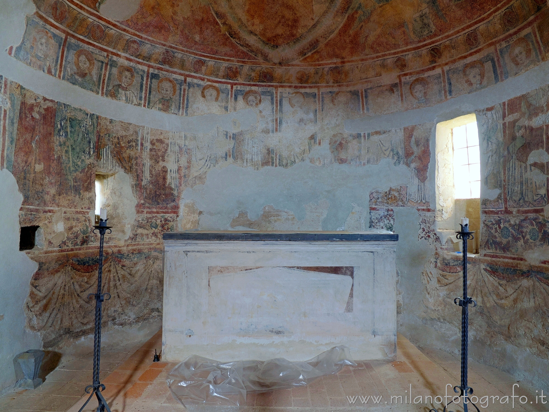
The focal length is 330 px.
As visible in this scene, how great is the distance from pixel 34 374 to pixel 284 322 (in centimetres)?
320

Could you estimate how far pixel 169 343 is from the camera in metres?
4.03

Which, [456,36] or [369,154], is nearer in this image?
[456,36]

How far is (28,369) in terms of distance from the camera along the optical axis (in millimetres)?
4137

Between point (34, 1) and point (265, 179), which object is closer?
point (34, 1)

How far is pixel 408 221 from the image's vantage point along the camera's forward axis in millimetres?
6336

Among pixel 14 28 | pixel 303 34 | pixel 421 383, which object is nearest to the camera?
pixel 421 383

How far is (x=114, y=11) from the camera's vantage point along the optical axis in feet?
17.9

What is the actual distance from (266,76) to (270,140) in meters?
1.35

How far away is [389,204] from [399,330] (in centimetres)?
241

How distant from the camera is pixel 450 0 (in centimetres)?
545

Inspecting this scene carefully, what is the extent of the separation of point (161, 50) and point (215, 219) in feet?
11.0

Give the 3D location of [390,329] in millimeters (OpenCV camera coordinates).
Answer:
(1444, 1535, 4137)

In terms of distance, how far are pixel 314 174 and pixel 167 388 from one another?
4.79 m

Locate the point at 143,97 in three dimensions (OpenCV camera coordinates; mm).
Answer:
(-2438, -2020, 6211)

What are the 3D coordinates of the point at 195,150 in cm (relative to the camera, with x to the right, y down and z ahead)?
(-159, -113, 671)

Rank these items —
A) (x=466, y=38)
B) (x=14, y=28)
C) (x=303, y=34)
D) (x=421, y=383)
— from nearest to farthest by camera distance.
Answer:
(x=421, y=383) → (x=14, y=28) → (x=466, y=38) → (x=303, y=34)

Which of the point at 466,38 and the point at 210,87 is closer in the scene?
the point at 466,38

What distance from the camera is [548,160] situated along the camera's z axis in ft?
14.3

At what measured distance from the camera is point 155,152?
6320mm

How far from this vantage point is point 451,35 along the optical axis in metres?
5.66

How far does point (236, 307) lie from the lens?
4.08 meters

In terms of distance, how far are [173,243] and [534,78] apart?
5309 mm
